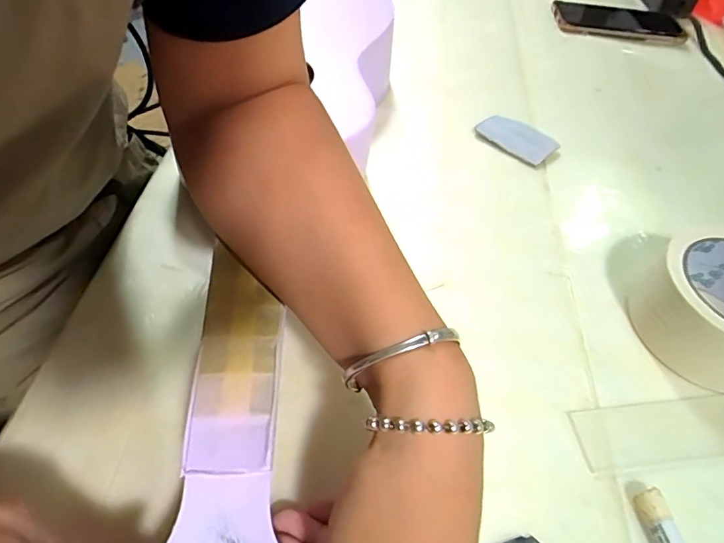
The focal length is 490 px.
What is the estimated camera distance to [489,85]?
0.535 meters

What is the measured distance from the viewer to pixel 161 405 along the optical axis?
27.7 cm

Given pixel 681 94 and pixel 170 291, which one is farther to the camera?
pixel 681 94

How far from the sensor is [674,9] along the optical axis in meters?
0.721

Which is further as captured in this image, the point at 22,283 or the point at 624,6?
the point at 624,6

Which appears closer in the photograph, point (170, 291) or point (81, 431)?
point (81, 431)

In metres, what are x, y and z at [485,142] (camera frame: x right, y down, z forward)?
(0.113, -0.118, 0.444)

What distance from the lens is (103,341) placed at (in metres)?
0.303

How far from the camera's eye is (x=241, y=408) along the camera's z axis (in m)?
0.218

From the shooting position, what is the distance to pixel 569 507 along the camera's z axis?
0.814 feet

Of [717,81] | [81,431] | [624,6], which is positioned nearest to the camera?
[81,431]

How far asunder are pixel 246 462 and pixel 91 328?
0.162 meters

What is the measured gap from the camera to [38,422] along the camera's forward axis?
0.271 meters

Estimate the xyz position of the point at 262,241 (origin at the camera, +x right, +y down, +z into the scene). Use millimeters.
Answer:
(-47, -14, 234)

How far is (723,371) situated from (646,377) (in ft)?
0.134

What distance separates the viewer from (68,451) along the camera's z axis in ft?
0.855

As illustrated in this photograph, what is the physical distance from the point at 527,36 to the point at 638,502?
54.6 centimetres

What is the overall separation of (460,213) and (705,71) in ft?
1.327

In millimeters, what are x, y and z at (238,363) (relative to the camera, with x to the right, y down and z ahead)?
(-58, 43, 232)

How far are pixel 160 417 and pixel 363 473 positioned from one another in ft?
0.478

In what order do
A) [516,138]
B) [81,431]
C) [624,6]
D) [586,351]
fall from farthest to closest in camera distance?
[624,6]
[516,138]
[586,351]
[81,431]

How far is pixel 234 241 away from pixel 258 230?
0.079ft

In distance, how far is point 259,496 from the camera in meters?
0.205
